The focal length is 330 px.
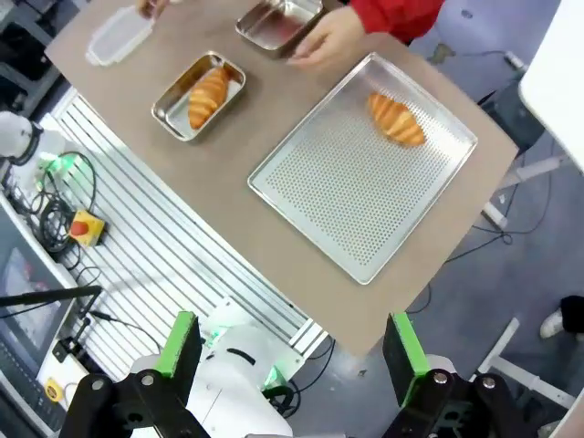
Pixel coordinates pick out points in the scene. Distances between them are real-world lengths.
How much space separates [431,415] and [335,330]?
0.562m

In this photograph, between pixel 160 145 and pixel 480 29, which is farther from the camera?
pixel 480 29

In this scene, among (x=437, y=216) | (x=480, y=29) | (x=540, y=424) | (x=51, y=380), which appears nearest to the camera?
(x=437, y=216)

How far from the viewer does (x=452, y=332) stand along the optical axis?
146.8cm

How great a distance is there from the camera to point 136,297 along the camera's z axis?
766 mm

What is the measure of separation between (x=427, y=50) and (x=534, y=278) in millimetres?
1415

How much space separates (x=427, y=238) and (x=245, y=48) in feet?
1.863

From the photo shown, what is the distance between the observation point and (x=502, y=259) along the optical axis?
1489mm

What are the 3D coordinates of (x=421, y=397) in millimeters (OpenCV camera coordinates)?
(38, 50, 83)

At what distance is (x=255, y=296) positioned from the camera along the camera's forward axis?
2.484ft

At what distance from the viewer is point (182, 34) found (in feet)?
2.217

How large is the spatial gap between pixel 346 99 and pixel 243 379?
0.567 metres

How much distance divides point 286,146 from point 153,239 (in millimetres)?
407

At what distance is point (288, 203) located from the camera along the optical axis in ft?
2.085

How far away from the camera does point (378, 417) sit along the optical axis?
143.9cm

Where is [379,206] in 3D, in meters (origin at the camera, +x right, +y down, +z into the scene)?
(0.168, -0.037, 0.631)

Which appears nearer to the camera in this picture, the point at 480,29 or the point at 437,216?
the point at 437,216

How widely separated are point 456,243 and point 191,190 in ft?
1.809

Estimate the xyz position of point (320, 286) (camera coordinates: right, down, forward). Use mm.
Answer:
(52, 117, 623)

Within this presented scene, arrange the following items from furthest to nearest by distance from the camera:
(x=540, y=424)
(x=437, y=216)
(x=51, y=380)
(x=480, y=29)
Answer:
(x=480, y=29) > (x=540, y=424) > (x=51, y=380) > (x=437, y=216)

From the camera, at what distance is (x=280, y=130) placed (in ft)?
2.133

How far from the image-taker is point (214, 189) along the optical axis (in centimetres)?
64.2

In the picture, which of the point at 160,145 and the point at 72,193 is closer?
the point at 160,145
